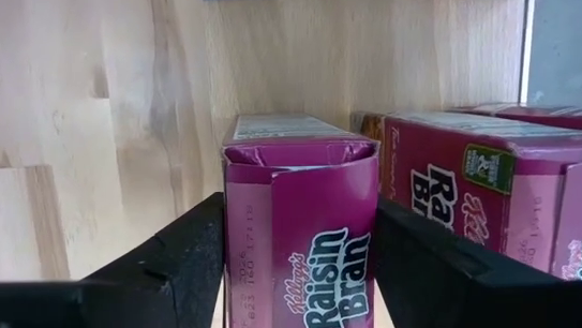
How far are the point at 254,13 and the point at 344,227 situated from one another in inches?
5.74

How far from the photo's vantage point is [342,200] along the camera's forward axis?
0.091 meters

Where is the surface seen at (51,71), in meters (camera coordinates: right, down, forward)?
(-0.158, -0.061, 0.218)

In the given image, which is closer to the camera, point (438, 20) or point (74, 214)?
point (438, 20)

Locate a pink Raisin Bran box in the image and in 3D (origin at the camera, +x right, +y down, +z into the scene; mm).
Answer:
[298,240], at (2, 19, 90)

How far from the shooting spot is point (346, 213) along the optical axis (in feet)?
0.301

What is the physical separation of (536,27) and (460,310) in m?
0.279

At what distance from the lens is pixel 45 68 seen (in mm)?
217

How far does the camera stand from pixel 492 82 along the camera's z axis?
0.226 m

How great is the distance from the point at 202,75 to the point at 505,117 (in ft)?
0.590

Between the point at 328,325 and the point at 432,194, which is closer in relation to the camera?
the point at 328,325

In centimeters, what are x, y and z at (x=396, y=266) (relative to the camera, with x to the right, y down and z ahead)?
(2.5, 2.5, 8.7)

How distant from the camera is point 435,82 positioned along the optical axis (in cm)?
21.9

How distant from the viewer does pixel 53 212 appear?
23.6 centimetres

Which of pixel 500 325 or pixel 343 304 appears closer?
pixel 500 325

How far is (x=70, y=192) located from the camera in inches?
9.28

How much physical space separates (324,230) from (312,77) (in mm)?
133

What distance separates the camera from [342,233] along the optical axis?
9.2 centimetres
